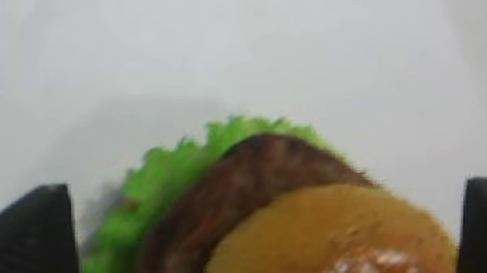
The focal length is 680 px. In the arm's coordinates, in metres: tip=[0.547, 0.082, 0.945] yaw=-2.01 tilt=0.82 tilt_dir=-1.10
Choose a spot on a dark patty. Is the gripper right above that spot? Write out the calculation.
Dark patty: at (219, 199)
Spot straight below the gripper: (114, 259)
Offset right in the image ~ 0.021 m
Offset up in the image ~ 0.015 m
Image right, in the arm's axes = (cos(yaw), sin(yaw)) = (cos(-2.01), sin(-2.01)) = (-0.425, -0.905)
Image up, in the arm's axes = (-sin(yaw), cos(yaw)) = (0.905, -0.425)
Move = offset right * image right + offset up * image up = 0.021 * (-0.425, -0.905) + 0.015 * (0.905, -0.425) = (0.005, -0.025) m
Target = tip + move = (0.547, 0.082) + (0.005, -0.025) = (0.552, 0.057) m
Length of the move = sqrt(0.005**2 + (-0.025)**2) = 0.025 m
Lined up (within 0.02 m)? 0.025 >= 0.02, so no
